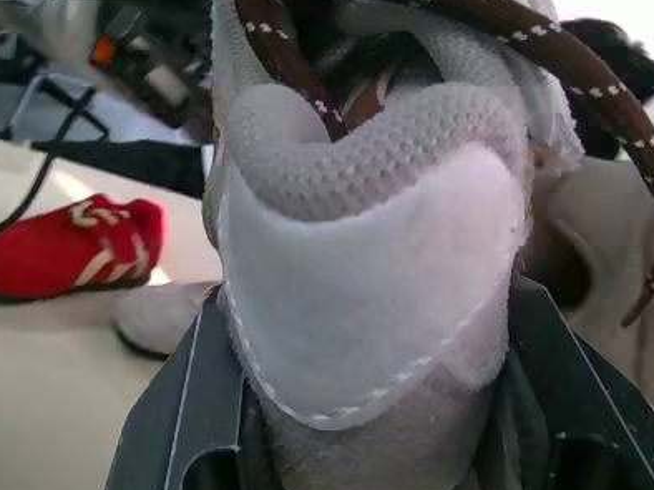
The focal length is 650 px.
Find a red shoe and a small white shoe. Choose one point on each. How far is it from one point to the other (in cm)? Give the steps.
Red shoe: pixel (93, 246), depth ~ 50.3 cm
Small white shoe: pixel (155, 314), depth ~ 49.0 cm
Offset across the image ~ 7.3 cm
Depth offset = 50.3 - 49.0 = 1.3 cm
Distance = sqrt(offset across the image**2 + depth offset**2) = sqrt(7.3**2 + 1.3**2) = 7.4 cm
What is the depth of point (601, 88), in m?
0.072
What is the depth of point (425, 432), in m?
0.066
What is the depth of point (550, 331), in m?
0.073
